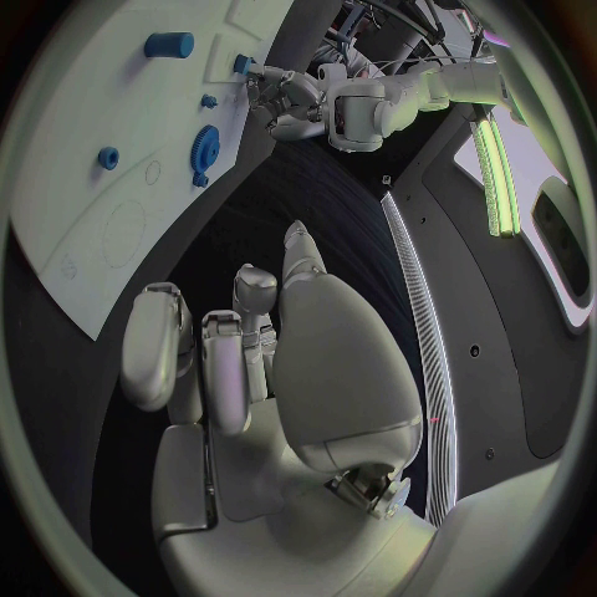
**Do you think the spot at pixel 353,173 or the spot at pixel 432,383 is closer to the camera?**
the spot at pixel 432,383

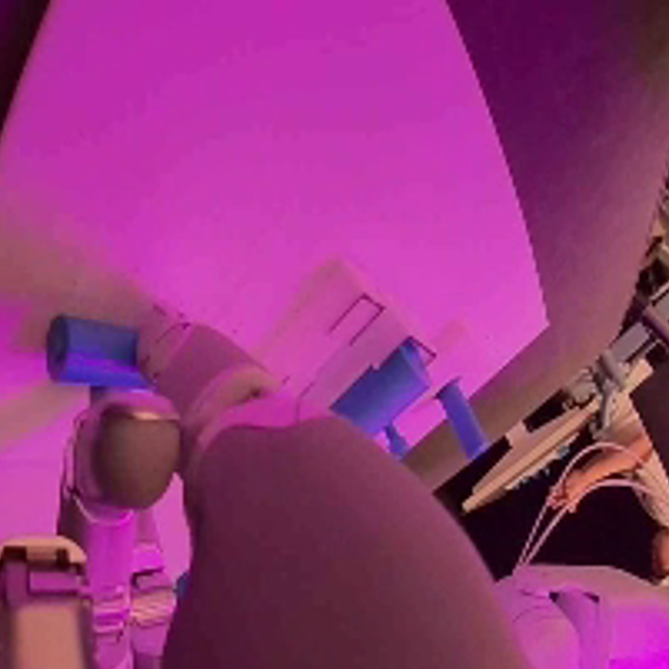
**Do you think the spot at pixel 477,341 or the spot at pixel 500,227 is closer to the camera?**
the spot at pixel 500,227

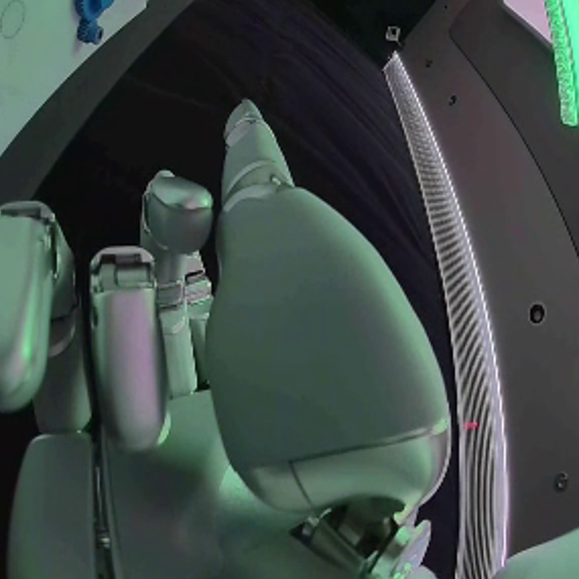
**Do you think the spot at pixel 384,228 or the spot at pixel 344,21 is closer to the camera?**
the spot at pixel 384,228

